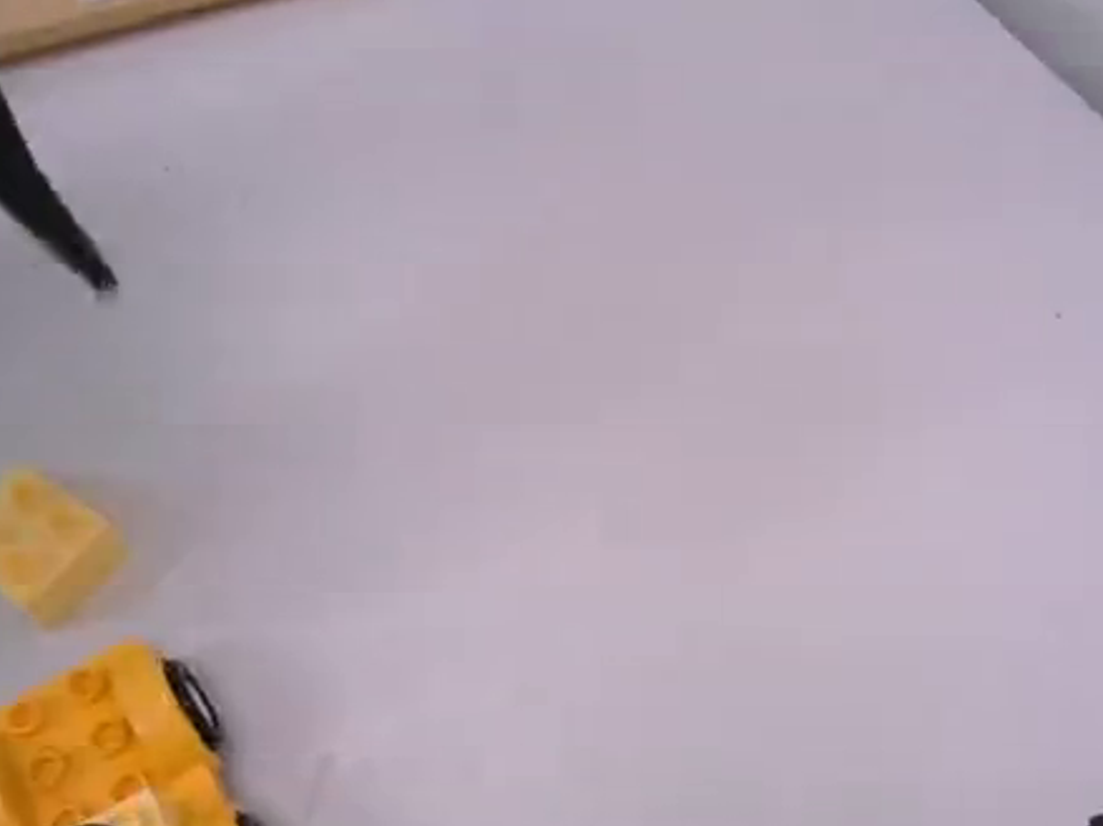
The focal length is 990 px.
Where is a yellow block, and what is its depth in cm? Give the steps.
Pixel: (28, 541)
Opposite edges: (0, 591), (72, 494)
Size in pixels = √((72 − 0)² + (591 − 494)²) = 121 px
True size ≈ 3.2 cm
Depth = focal length × true size / size in pixels = 990 × 3.2 / 121 = 26.2 cm
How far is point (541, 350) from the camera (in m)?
0.337
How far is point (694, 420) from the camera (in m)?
0.325
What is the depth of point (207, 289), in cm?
34.5
